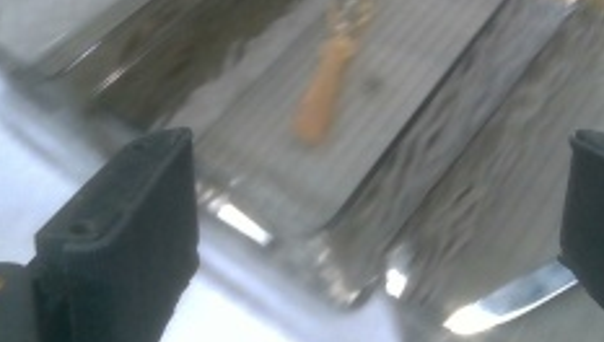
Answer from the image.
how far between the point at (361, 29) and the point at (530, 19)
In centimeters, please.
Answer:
12.1
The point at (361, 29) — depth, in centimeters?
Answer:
38.2
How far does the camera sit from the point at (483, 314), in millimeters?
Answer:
252
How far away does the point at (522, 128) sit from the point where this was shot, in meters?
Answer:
0.258
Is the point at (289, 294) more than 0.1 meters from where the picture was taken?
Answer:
Yes
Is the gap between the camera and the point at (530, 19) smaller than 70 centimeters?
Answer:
Yes
